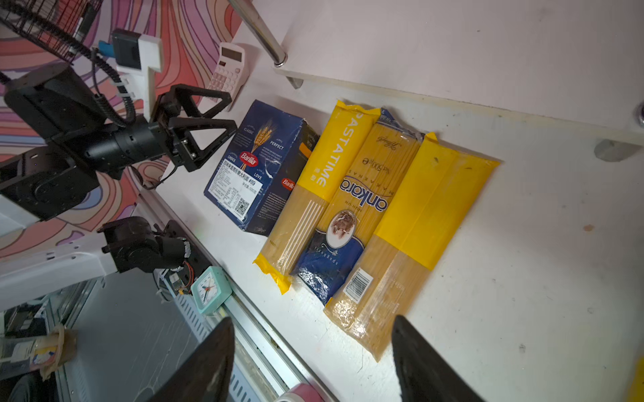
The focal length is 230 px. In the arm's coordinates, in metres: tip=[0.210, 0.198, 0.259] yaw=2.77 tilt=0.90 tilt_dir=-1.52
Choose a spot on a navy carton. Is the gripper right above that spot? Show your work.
Navy carton: pixel (254, 153)
Going straight down, the gripper lands at: (387, 296)
Offset right in the picture ≈ -0.189 m
Offset up in the picture ≈ 0.213 m
Picture right, in the arm's axes = (cos(yaw), sin(yaw)) = (cos(2.77), sin(2.77)) = (-0.932, 0.363)
Picture up, in the arm's axes = (-sin(yaw), cos(yaw)) = (-0.363, -0.932)
Move = offset right × picture right + offset up × picture up = -0.189 × (-0.932, 0.363) + 0.213 × (-0.363, -0.932) = (0.099, -0.267) m
Target = tip + move = (0.210, 0.198) + (0.099, -0.267) = (0.309, -0.069) m
Length of the move = √(0.099² + (-0.267)²) = 0.285 m
Lined up (within 0.02 m)? 0.285 ≥ 0.02, so no
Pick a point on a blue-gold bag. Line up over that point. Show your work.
Blue-gold bag: pixel (362, 194)
Going straight down, the gripper lands at: (387, 296)
Offset right in the picture ≈ -0.020 m
Offset up in the picture ≈ 0.129 m
Picture right, in the arm's axes = (cos(yaw), sin(yaw)) = (cos(2.77), sin(2.77)) = (-0.932, 0.363)
Picture up, in the arm's axes = (-sin(yaw), cos(yaw)) = (-0.363, -0.932)
Move = offset right × picture right + offset up × picture up = -0.020 × (-0.932, 0.363) + 0.129 × (-0.363, -0.932) = (-0.028, -0.127) m
Target = tip + move = (0.210, 0.198) + (-0.028, -0.127) = (0.182, 0.071) m
Length of the move = √((-0.028)² + (-0.127)²) = 0.130 m
Lined up to begin with (within 0.02 m)? 0.130 ≥ 0.02, so no
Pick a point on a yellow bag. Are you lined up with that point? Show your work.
Yellow bag: pixel (334, 163)
Going straight down, the gripper lands at: (387, 296)
Offset right in the picture ≈ -0.058 m
Offset up in the picture ≈ 0.181 m
Picture right, in the arm's axes = (cos(yaw), sin(yaw)) = (cos(2.77), sin(2.77)) = (-0.932, 0.363)
Picture up, in the arm's axes = (-sin(yaw), cos(yaw)) = (-0.363, -0.932)
Move = offset right × picture right + offset up × picture up = -0.058 × (-0.932, 0.363) + 0.181 × (-0.363, -0.932) = (-0.012, -0.190) m
Target = tip + move = (0.210, 0.198) + (-0.012, -0.190) = (0.198, 0.008) m
Length of the move = √((-0.012)² + (-0.190)²) = 0.190 m
Lined up (within 0.02 m)? 0.190 ≥ 0.02, so no
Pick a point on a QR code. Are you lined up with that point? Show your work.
QR code: pixel (242, 206)
Going straight down, the gripper lands at: (387, 296)
Offset right in the picture ≈ -0.206 m
Offset up in the picture ≈ 0.126 m
Picture right, in the arm's axes = (cos(yaw), sin(yaw)) = (cos(2.77), sin(2.77)) = (-0.932, 0.363)
Picture up, in the arm's axes = (-sin(yaw), cos(yaw)) = (-0.363, -0.932)
Move = offset right × picture right + offset up × picture up = -0.206 × (-0.932, 0.363) + 0.126 × (-0.363, -0.932) = (0.146, -0.192) m
Target = tip + move = (0.210, 0.198) + (0.146, -0.192) = (0.356, 0.006) m
Length of the move = √(0.146² + (-0.192)²) = 0.241 m
Lined up (within 0.02 m)? 0.241 ≥ 0.02, so no
